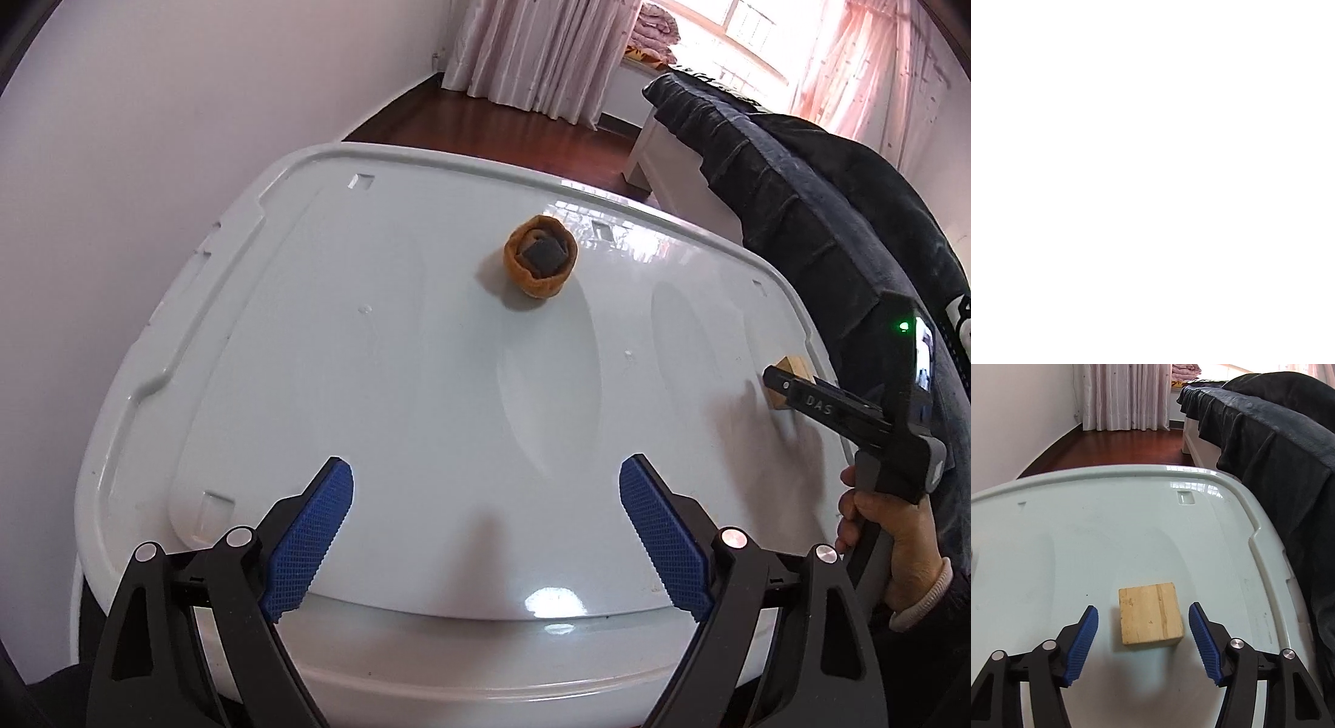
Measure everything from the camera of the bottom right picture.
Measure how far the plastic lid at x=1080, y=521 and the wooden block at x=1151, y=617 are from each other.
[A] 138 millimeters
[B] 32 millimeters
[C] 287 millimeters
[D] 67 millimeters
A
I'm curious how wide the wooden block at x=1151, y=617 is.
[A] 18 millimeters
[B] 35 millimeters
[C] 9 millimeters
B
Need the closer of the wooden block at x=1151, y=617 and the plastic lid at x=1080, y=521 to the camera.
[A] the plastic lid
[B] the wooden block
B
